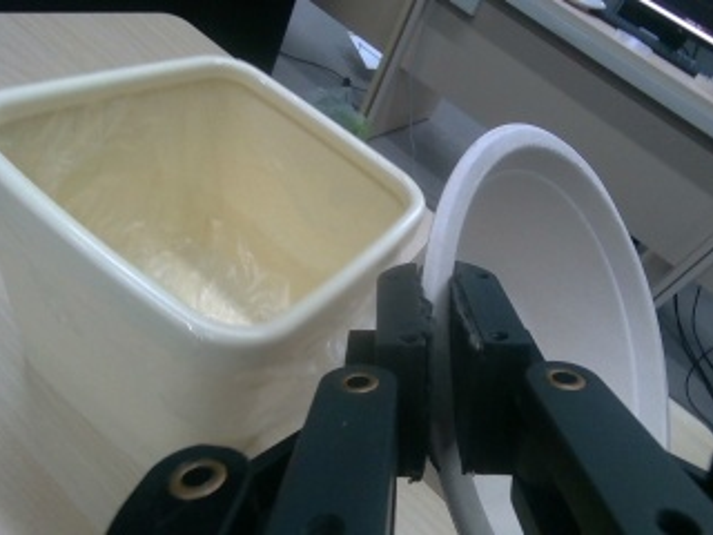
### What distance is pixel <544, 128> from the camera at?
Around 140.6 cm

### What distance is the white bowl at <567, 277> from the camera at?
Around 20.1 cm

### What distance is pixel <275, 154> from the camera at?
Around 30.2 cm

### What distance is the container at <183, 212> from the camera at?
Around 33.5 cm

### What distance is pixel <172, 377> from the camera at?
Around 18.3 cm

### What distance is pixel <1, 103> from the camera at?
Around 19.6 cm

